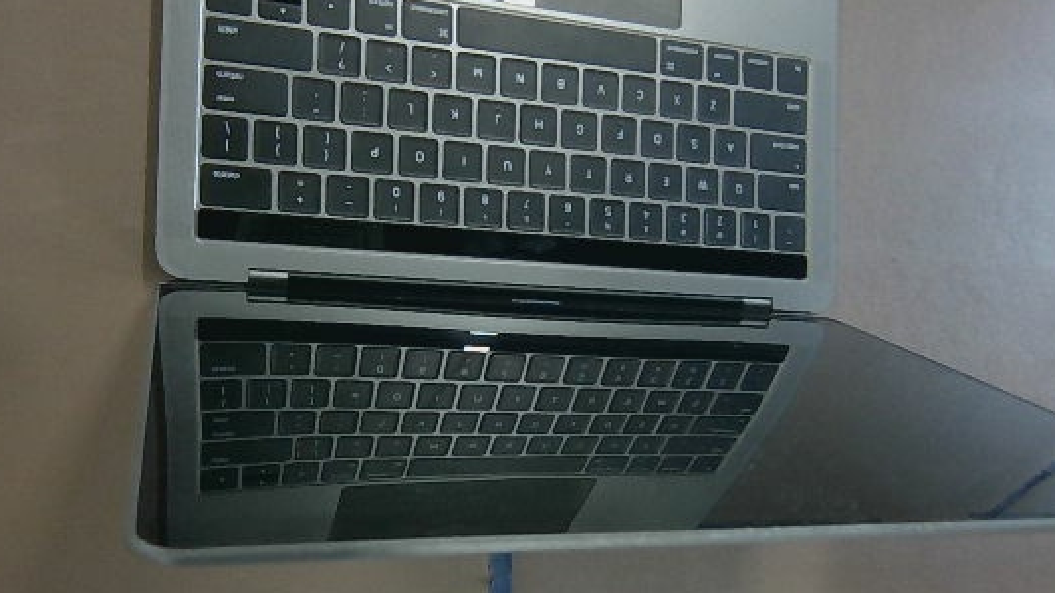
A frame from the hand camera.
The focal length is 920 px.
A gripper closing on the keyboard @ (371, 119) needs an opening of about 103 mm.
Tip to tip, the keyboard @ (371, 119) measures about 272 mm.
